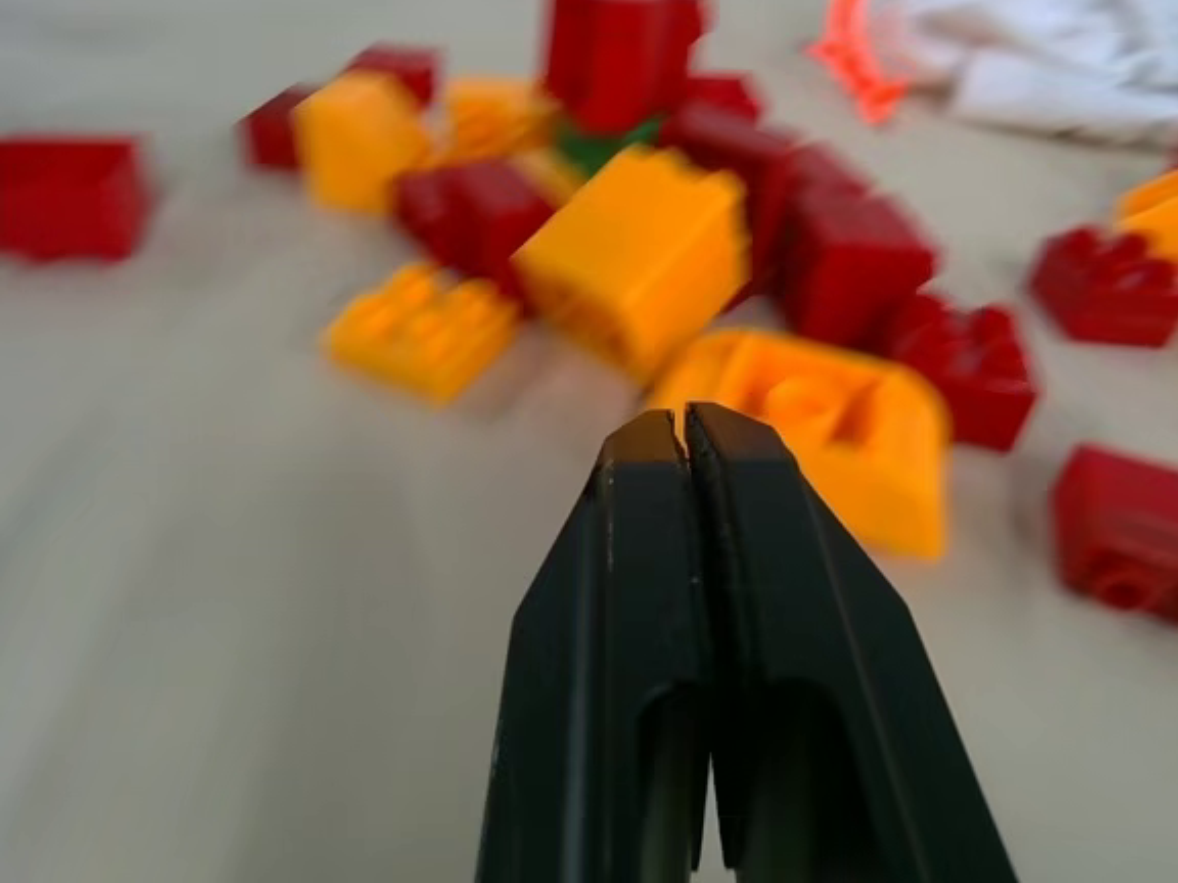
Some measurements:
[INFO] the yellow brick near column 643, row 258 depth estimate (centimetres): 17
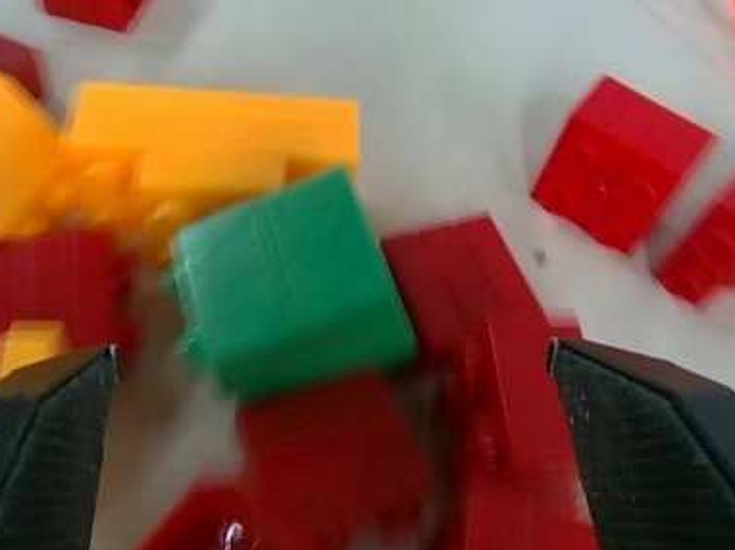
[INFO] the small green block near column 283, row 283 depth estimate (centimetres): 14
